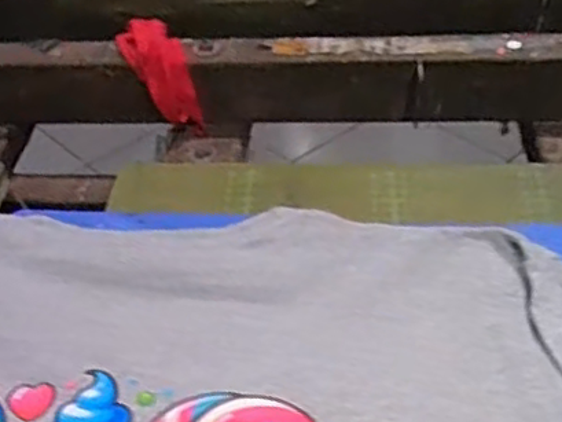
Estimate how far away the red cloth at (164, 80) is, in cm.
63.9
